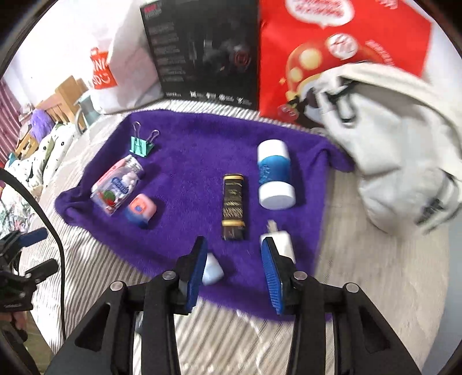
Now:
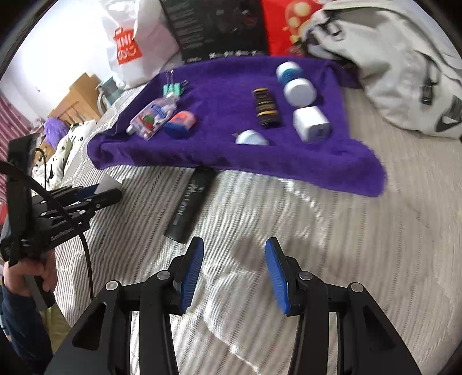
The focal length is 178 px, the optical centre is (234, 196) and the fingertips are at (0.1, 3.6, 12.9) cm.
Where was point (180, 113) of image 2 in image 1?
[141, 199]
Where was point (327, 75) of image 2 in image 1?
[319, 160]
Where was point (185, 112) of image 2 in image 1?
[146, 199]
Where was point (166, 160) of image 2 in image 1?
[120, 251]
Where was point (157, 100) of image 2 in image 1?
[119, 169]
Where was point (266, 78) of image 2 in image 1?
[246, 150]
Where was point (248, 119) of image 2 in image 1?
[212, 222]
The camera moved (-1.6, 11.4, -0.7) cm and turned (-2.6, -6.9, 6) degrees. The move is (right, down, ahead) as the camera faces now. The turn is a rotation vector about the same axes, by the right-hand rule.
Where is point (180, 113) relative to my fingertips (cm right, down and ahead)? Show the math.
Match in image 1: (141, 199)
Lens distortion: too large to triangulate
Depth by eye ≈ 20.8 cm
Right of the camera ≈ -7.0 cm
Down from the camera ≈ -10.8 cm
From the fingertips = (right, down, depth) - fingertips = (-7.0, -10.8, 20.8) - (0.1, 3.6, 12.9) = (-7.1, -14.4, 7.9) cm
If I closed now, would that point be between the fingertips? no
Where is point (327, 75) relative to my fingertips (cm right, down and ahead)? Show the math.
Match in image 1: (319, 160)
Lens distortion: too large to triangulate
Depth by eye ≈ 18.0 cm
Right of the camera ≈ 13.0 cm
Down from the camera ≈ -16.9 cm
From the fingertips = (right, down, depth) - fingertips = (13.0, -16.9, 18.0) - (0.1, 3.6, 12.9) = (12.9, -20.5, 5.1) cm
If I closed now, would that point be between the fingertips? no
